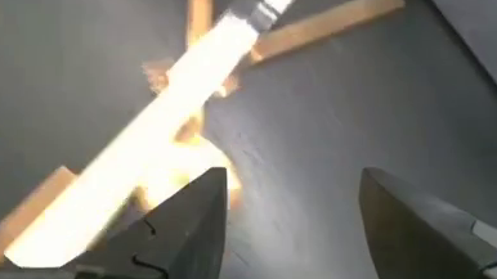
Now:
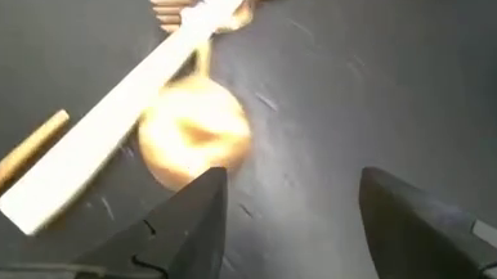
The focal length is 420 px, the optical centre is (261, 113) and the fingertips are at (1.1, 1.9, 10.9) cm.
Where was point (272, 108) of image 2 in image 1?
[260, 161]
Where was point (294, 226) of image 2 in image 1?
[285, 269]
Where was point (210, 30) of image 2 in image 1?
[202, 96]
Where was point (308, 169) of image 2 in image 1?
[297, 215]
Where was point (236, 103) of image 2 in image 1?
[225, 158]
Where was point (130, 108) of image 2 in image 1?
[132, 165]
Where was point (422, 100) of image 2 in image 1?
[396, 147]
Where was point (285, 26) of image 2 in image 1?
[270, 89]
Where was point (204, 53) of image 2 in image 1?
[198, 117]
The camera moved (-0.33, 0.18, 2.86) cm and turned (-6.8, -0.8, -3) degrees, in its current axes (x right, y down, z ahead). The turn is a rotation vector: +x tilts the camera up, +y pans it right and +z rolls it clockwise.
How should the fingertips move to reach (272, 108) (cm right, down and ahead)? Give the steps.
Same point in image 1: (260, 161)
Lens distortion: small
With the camera's turn undone = (260, 161) rotated by (6.8, 0.8, 3) degrees = (265, 111)
Shift in x = 265 - 272 = -7 px, too small to triangulate
Estimated depth ≈ 21.1 cm
Right of the camera = (x - centre x) * depth / focal length = (272 - 261) * 21.1 / 420 = 0.6 cm
Down from the camera = (y - centre y) * depth / focal length = (108 - 113) * 21.1 / 420 = -0.3 cm
From the fingertips = (right, down, depth) - fingertips = (0.6, -0.3, 21.1) - (1.1, 1.9, 10.9) = (-0.5, -2.2, 10.2) cm
Between the fingers? no
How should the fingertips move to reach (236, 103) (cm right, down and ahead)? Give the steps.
Same point in image 1: (225, 158)
Lens distortion: small
With the camera's turn undone = (225, 158) rotated by (6.8, 0.8, 3) degrees = (230, 106)
Shift in x = 230 - 236 = -6 px, too small to triangulate
Estimated depth ≈ 19.5 cm
Right of the camera = (x - centre x) * depth / focal length = (236 - 261) * 19.5 / 420 = -1.2 cm
Down from the camera = (y - centre y) * depth / focal length = (103 - 113) * 19.5 / 420 = -0.5 cm
From the fingertips = (right, down, depth) - fingertips = (-1.2, -0.5, 19.5) - (1.1, 1.9, 10.9) = (-2.3, -2.4, 8.6) cm
Between the fingers? no
